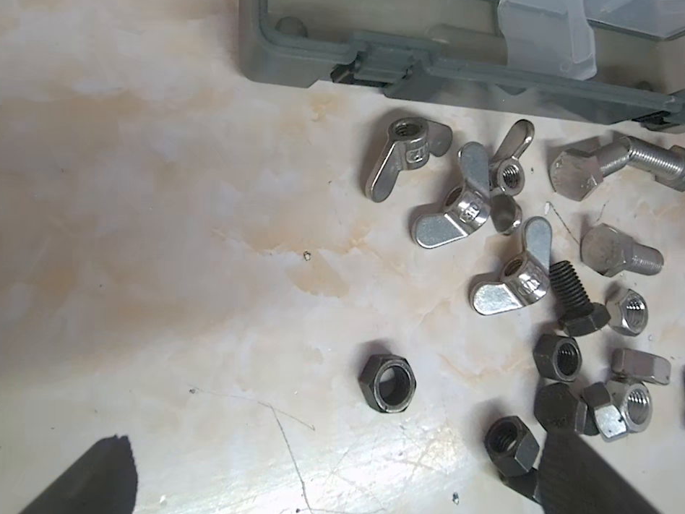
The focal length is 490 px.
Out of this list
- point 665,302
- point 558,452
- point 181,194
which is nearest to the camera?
point 558,452

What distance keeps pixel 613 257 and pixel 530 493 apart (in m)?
0.118

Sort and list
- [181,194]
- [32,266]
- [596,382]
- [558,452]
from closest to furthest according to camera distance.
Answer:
[558,452] < [32,266] < [181,194] < [596,382]

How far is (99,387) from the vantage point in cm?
17.2

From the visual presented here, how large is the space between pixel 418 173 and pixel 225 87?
0.097 meters

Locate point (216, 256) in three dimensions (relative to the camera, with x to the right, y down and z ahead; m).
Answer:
(-0.050, -0.001, 0.189)

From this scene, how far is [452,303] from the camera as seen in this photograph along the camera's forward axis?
0.236m

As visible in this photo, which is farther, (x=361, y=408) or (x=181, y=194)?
(x=361, y=408)

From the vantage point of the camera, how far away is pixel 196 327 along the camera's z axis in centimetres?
18.6

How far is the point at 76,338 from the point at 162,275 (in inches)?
1.34

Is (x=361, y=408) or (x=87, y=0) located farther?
(x=361, y=408)

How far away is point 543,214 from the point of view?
26.3 cm

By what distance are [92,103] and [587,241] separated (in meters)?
0.252

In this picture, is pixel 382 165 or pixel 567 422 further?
pixel 567 422

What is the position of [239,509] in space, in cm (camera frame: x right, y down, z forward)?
(-3.9, 8.6, 19.2)

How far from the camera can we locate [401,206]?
0.226 m

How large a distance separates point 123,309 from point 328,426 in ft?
0.302

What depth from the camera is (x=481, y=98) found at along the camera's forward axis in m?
0.222

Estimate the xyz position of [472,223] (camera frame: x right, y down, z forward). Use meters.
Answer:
(0.061, -0.016, 0.228)

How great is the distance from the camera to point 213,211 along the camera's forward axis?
189 millimetres

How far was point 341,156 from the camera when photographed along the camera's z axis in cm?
21.3

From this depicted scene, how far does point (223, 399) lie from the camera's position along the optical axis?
0.624 ft

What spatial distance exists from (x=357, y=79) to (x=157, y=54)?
79mm
